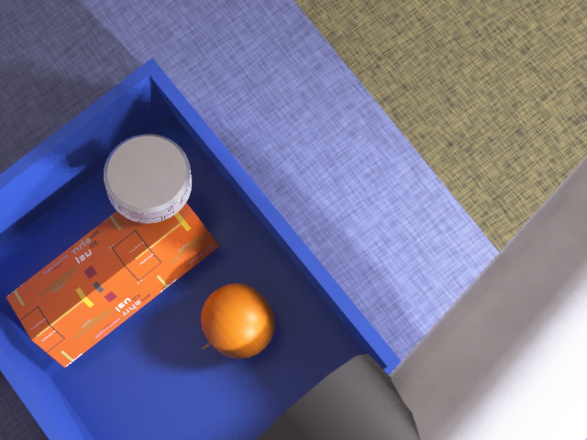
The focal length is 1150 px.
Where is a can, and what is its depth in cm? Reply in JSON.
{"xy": [148, 178], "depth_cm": 111.9}
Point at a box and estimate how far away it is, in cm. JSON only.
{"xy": [106, 280], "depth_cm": 113.0}
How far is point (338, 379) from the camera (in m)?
0.464
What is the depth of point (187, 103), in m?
1.135
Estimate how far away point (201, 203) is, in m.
1.231
